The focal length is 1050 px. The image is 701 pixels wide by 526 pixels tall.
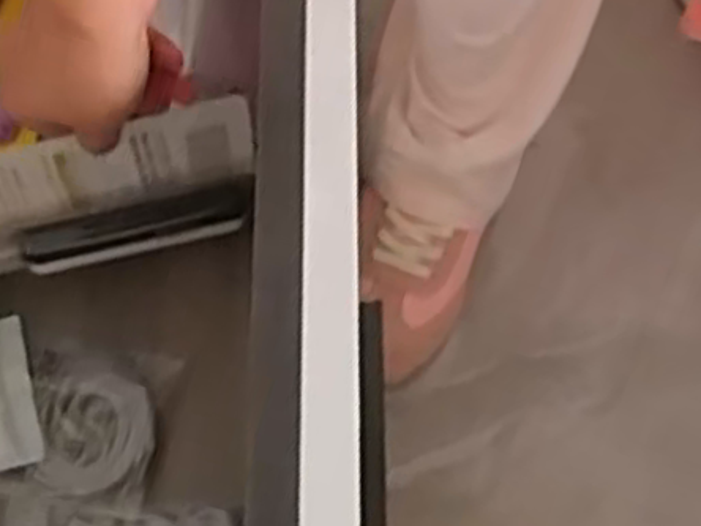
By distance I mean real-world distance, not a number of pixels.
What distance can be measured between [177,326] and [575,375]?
0.270 meters

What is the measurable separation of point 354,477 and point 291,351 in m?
0.059

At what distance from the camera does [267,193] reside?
38.7 cm

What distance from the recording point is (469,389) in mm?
665

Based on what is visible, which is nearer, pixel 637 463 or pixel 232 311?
pixel 232 311

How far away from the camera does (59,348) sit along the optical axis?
52.4cm

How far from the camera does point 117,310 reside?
21.13 inches

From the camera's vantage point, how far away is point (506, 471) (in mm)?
641

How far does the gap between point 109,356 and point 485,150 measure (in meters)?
0.246

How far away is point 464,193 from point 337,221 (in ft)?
0.934

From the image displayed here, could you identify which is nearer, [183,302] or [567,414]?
[183,302]

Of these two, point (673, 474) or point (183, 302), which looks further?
point (673, 474)

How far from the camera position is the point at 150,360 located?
20.42 inches

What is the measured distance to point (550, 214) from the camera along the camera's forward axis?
27.91 inches

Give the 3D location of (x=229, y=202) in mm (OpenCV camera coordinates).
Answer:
(-61, -30, 531)

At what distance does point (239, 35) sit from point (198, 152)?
0.252ft

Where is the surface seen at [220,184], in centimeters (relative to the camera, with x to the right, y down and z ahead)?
(-6.4, -3.8, 52.0)

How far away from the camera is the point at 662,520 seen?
2.029 feet

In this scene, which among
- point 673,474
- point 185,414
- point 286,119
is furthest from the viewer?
point 673,474

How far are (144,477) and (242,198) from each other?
14.6cm

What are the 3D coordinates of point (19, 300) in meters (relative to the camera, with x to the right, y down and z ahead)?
(-0.169, 0.020, 0.533)

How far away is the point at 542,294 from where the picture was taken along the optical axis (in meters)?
0.688

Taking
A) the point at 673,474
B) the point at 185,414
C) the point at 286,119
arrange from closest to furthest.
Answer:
the point at 286,119 → the point at 185,414 → the point at 673,474
